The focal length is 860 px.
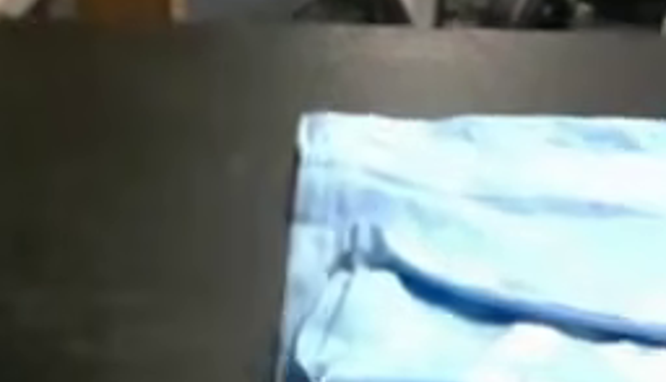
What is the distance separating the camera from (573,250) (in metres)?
0.331

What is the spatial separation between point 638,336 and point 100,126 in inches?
10.82

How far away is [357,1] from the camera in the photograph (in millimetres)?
3702

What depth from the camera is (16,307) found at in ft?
0.927

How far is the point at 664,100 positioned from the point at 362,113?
180 mm

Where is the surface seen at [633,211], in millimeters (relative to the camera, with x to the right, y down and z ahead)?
(125, 9, 364)

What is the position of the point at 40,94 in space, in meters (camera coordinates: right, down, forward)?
(-0.160, -0.052, 0.460)

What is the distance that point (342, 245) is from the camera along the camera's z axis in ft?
1.064

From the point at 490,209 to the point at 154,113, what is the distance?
0.188 meters

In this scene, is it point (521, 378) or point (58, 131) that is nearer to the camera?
point (521, 378)

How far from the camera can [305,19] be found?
350.8cm

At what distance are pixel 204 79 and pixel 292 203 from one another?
15.8cm

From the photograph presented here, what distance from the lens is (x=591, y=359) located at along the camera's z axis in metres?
0.266

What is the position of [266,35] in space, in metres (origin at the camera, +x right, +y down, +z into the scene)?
(-0.045, -0.104, 0.573)

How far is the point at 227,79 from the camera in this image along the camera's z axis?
49.6 cm

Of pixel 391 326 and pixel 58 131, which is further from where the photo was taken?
pixel 58 131

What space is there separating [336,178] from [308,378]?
123 mm

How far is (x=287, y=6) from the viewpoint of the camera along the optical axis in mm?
3695

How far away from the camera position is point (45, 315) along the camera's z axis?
28.1 centimetres

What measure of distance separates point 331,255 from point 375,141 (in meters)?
0.100
